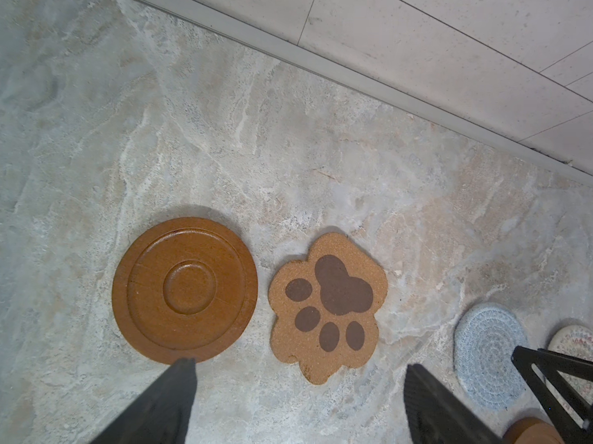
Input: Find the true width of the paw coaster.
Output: 11.9 cm
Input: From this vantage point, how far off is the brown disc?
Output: 22.5 cm
